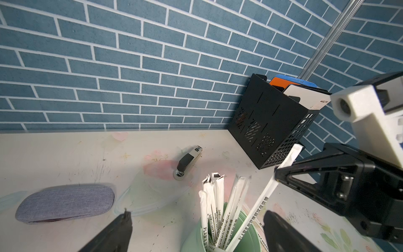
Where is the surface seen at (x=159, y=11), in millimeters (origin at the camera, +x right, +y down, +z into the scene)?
(-97, -304, 369)

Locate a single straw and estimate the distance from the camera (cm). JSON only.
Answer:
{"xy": [261, 203], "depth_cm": 20.5}

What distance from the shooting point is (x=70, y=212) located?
29.1 centimetres

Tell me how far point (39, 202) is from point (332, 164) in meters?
0.50

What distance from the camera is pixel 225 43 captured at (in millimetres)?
480

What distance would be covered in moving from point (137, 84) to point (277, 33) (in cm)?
53.1

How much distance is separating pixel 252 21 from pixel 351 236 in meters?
0.77

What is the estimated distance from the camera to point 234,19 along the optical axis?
0.44 m

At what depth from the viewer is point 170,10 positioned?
375 millimetres

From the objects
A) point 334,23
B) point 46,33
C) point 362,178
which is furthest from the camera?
point 334,23

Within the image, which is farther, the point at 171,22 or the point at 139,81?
the point at 139,81

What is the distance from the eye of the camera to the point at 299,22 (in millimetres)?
521

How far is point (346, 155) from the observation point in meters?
0.17

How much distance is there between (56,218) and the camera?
287 millimetres

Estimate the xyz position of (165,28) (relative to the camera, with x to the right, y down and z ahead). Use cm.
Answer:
(-9.0, -28.0, 39.6)

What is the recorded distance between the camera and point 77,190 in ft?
1.08

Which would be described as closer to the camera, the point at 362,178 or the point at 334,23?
the point at 362,178

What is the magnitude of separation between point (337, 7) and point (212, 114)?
593 mm
